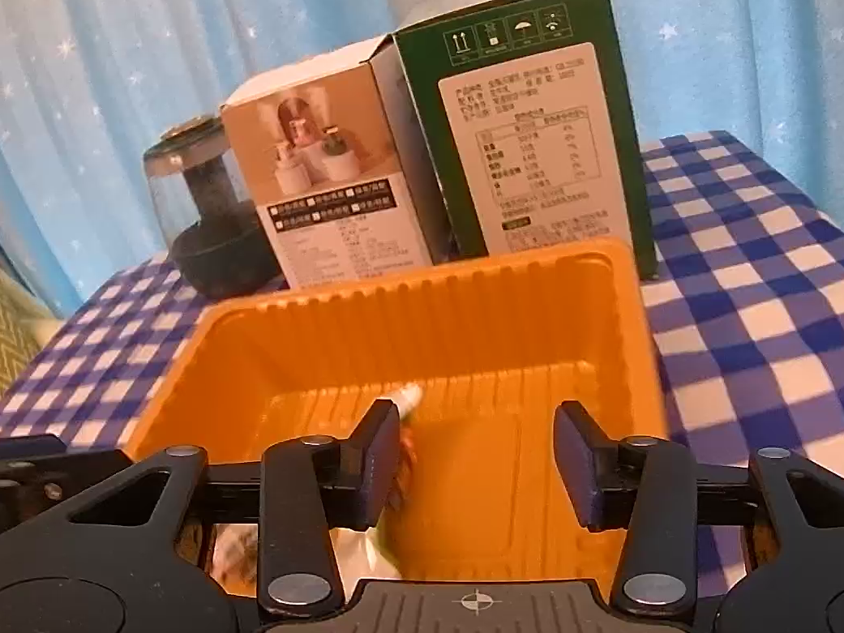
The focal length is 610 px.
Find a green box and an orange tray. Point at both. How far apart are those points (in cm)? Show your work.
Green box: pixel (516, 79), depth ≈ 33.8 cm
Orange tray: pixel (502, 339), depth ≈ 34.7 cm
Gap across the image ≈ 15.0 cm
Depth gap = 34.7 - 33.8 = 0.9 cm
Straight-line distance = √(gap across the image² + depth gap²) = √(15.0² + 0.9²) = 15.0 cm
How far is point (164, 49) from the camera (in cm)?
77.3
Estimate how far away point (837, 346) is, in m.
0.295
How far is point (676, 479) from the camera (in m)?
0.082
